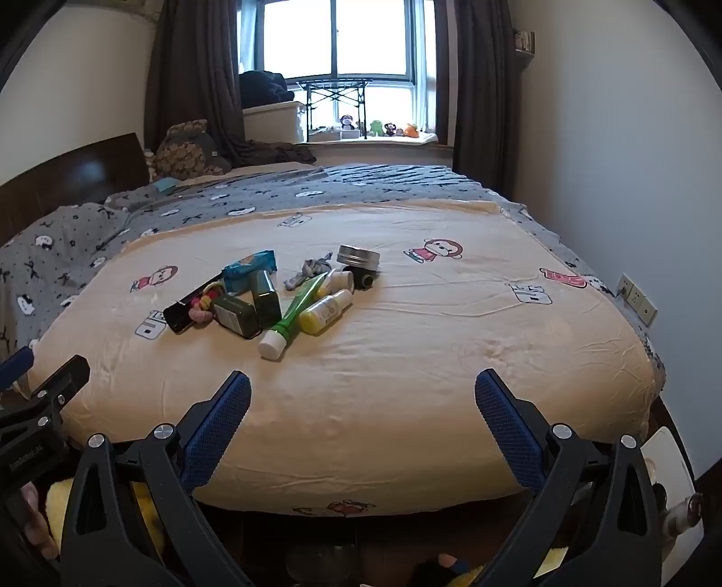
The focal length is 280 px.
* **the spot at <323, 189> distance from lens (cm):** 88
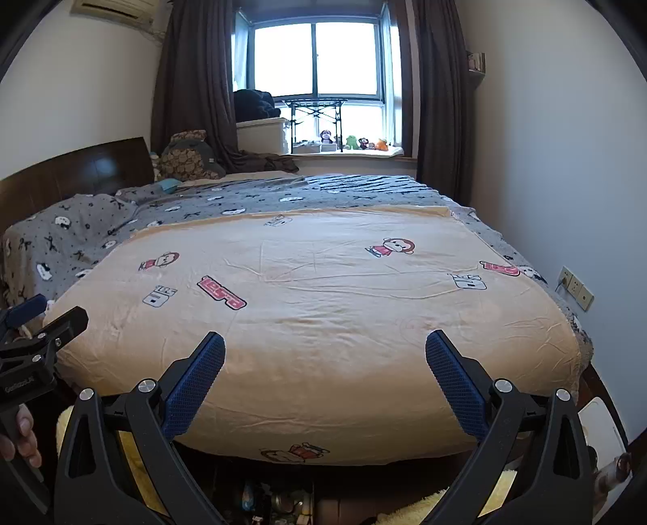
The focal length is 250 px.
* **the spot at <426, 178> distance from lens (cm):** 165
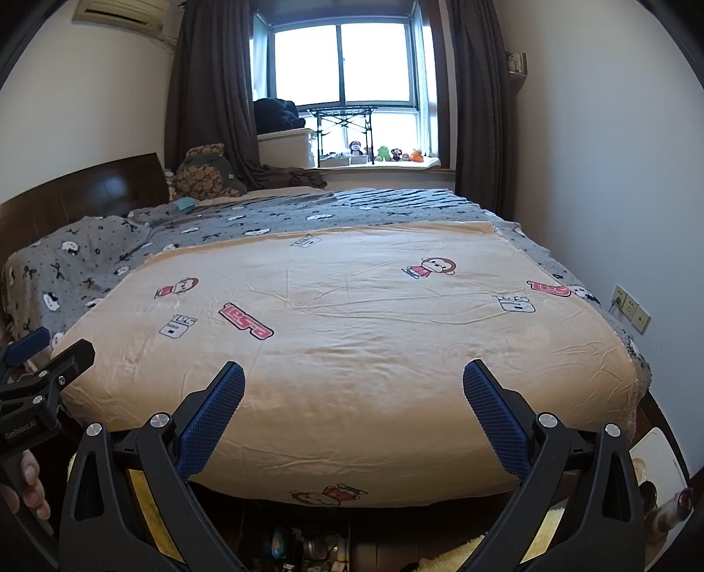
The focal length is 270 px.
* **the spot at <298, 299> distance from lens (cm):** 47
